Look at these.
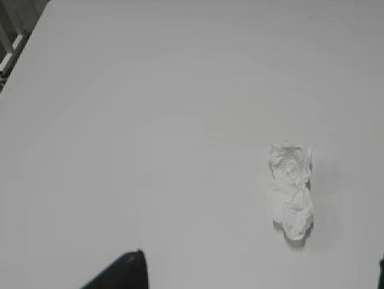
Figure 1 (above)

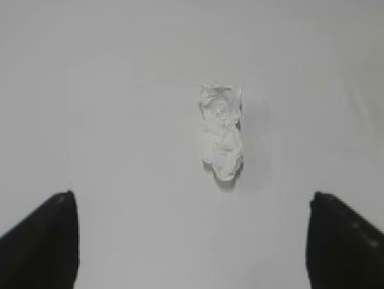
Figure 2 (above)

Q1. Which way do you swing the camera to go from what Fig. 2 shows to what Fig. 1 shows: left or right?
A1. Left

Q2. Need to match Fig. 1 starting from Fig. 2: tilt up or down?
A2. Up

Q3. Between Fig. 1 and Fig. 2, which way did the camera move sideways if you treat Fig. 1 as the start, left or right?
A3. Right

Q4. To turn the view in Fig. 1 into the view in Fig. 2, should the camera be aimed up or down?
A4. Down

